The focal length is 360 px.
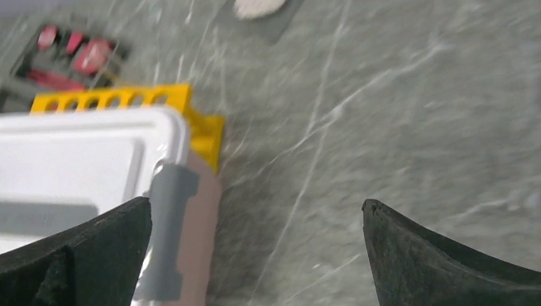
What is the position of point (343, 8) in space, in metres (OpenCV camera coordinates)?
(0.098, -0.194, 0.486)

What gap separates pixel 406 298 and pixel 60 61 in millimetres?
659

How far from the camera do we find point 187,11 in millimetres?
573

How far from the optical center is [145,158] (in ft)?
0.991

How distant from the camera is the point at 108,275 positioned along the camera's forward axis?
0.110m

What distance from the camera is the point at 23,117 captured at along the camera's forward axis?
36.2 centimetres

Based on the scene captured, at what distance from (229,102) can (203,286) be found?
236 millimetres

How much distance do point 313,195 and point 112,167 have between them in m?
0.212

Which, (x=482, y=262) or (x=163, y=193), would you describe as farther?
(x=163, y=193)

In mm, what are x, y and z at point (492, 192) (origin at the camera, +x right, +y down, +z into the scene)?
(220, 39, 354)

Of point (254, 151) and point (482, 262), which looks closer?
point (482, 262)

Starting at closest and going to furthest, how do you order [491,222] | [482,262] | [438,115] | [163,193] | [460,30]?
1. [482,262]
2. [163,193]
3. [491,222]
4. [438,115]
5. [460,30]

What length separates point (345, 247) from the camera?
375 mm

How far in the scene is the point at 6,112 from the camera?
598 millimetres

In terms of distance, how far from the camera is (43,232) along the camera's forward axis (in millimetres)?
300

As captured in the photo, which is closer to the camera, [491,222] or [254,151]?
[491,222]

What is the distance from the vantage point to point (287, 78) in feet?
1.550

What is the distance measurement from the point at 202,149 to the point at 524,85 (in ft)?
1.214

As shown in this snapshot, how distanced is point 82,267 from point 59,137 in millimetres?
286

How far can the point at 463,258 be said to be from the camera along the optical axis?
0.083 meters

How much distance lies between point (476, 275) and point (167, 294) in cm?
24.7

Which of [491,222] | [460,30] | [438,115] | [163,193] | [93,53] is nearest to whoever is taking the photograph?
[163,193]

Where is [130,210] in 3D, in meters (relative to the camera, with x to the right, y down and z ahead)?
(-0.050, 0.021, 0.127)
